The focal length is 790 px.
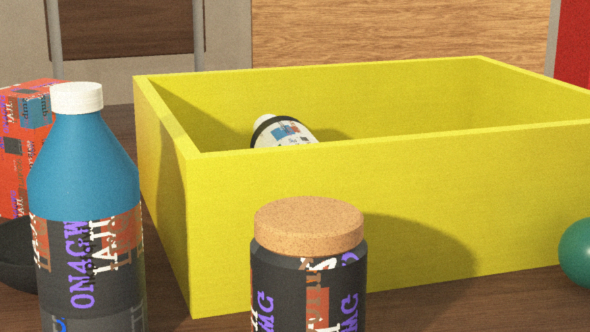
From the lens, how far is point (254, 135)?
2.370ft

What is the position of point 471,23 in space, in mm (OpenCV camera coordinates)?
(495, -399, 2227)

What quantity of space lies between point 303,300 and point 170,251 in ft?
0.75

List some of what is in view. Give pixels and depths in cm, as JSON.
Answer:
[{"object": "jar", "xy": [308, 267], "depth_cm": 44.4}, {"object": "bottle", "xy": [86, 221], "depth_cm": 46.4}]

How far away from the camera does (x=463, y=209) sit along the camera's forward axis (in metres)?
0.62

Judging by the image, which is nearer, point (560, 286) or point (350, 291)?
point (350, 291)

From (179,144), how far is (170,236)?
0.10 metres

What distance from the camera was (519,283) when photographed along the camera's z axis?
0.63 m

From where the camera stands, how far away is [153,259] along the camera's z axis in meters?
0.67

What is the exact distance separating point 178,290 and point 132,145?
0.42m

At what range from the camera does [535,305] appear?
0.59 m

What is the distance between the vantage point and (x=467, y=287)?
62.1cm

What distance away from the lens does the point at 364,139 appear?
0.58 metres

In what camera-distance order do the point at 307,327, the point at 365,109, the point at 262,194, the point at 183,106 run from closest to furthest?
the point at 307,327, the point at 262,194, the point at 183,106, the point at 365,109

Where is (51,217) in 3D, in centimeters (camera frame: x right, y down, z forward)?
(-14.2, 3.0, 46.4)

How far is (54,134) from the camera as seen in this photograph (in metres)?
0.47

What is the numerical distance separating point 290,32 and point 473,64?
1.27 m

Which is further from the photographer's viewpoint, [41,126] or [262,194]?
[41,126]
